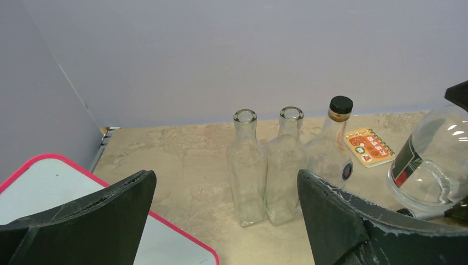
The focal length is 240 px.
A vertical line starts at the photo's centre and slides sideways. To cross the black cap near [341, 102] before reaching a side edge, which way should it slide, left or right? right
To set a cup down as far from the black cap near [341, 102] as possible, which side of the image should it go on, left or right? left
